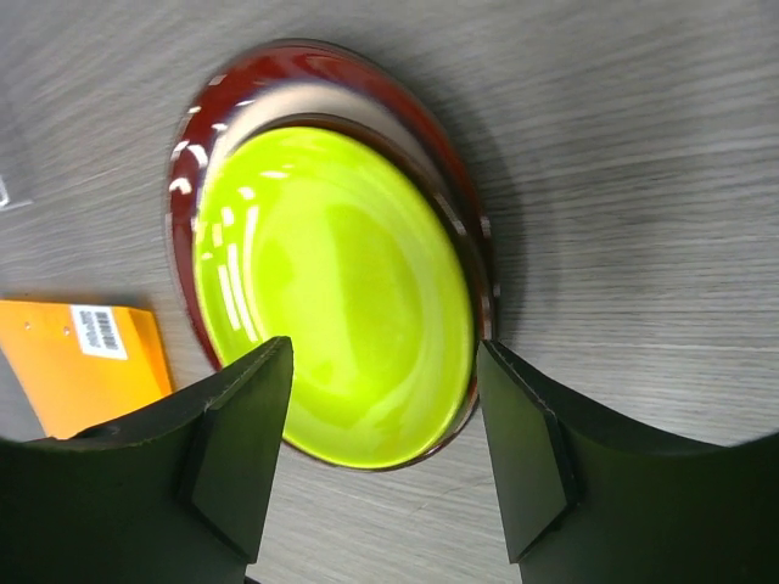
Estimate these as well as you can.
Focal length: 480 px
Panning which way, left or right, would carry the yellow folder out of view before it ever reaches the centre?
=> right
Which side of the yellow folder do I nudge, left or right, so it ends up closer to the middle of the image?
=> left
